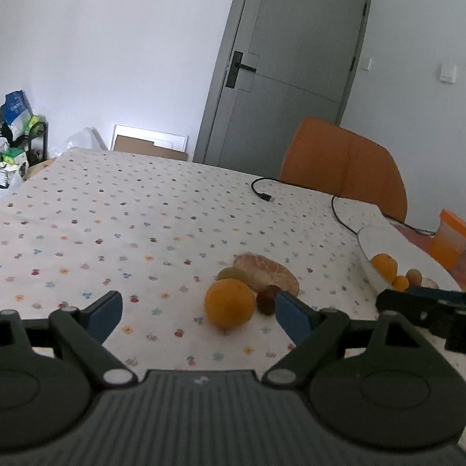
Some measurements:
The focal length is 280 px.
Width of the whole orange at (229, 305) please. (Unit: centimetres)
3.8
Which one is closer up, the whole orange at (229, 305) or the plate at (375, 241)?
whole orange
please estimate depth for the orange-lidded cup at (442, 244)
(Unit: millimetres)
402
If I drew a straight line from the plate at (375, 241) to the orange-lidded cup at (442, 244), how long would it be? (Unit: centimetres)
23.4
